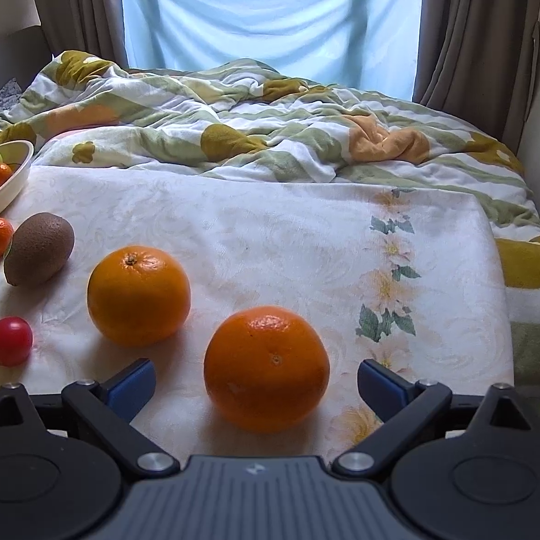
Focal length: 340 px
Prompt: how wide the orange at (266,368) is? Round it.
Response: Around 5 cm, I'd say.

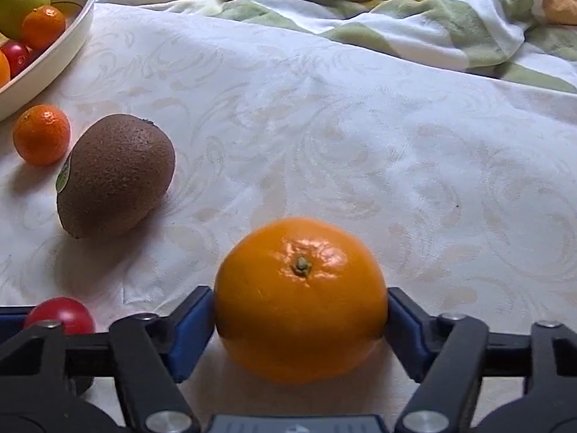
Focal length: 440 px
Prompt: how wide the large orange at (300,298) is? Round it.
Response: Around 5 cm, I'd say.

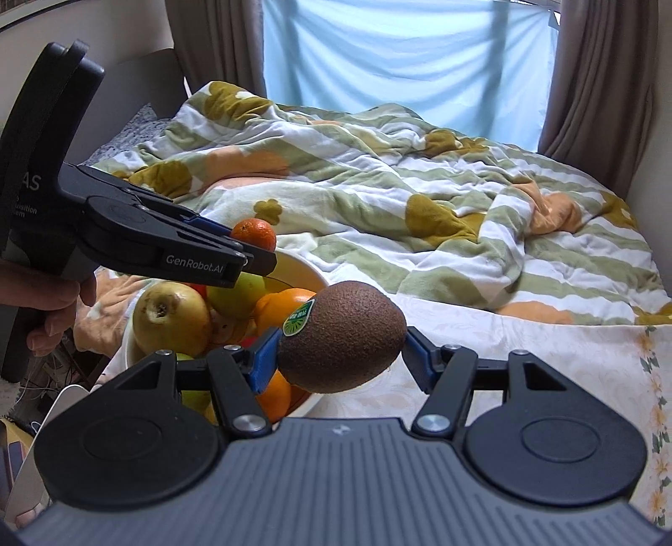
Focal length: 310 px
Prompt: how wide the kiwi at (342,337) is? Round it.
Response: Around 5 cm, I'd say.

